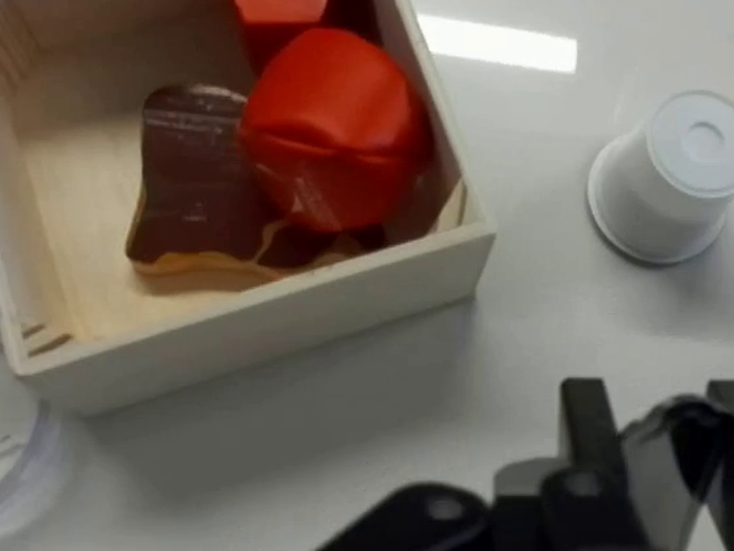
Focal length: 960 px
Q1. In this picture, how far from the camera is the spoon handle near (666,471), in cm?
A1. 15.9 centimetres

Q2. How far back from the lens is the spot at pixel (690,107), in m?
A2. 0.294 metres

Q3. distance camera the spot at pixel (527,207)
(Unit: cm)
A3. 33.4 centimetres

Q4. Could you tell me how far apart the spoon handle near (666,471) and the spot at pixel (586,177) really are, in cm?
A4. 19.3 centimetres

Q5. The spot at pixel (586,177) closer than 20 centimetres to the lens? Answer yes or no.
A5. No

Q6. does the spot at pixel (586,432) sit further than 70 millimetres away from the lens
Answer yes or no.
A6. Yes

